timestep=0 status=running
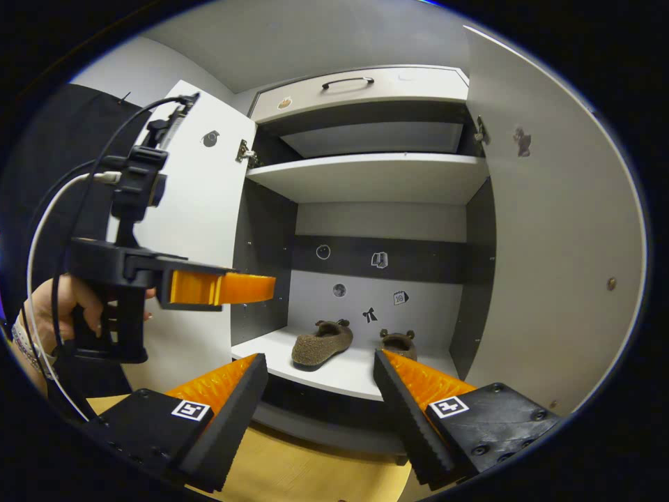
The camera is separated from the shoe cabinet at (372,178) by 17 in.
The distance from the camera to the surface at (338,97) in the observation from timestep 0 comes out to 15 in.
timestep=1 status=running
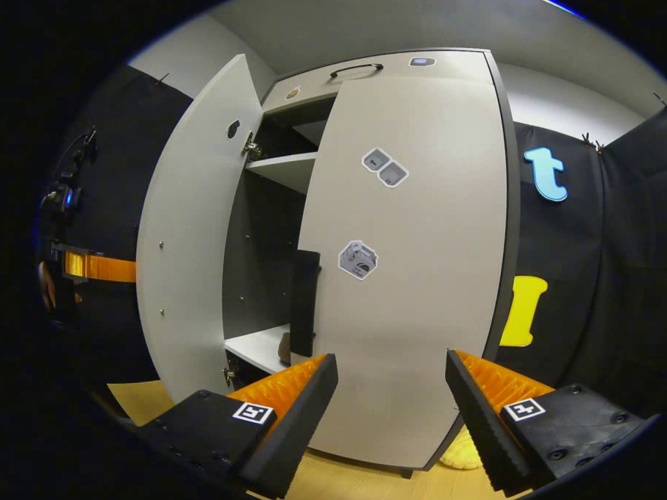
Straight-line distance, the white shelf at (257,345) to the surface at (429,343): 16 in.
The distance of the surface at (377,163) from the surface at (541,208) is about 32 in.
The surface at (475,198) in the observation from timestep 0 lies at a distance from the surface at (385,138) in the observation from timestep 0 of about 11 in.
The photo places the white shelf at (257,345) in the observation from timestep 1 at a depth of 19 in.
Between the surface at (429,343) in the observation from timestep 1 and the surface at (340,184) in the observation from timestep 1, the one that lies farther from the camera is the surface at (340,184) in the observation from timestep 1.
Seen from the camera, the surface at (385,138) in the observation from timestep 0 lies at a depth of 20 in.
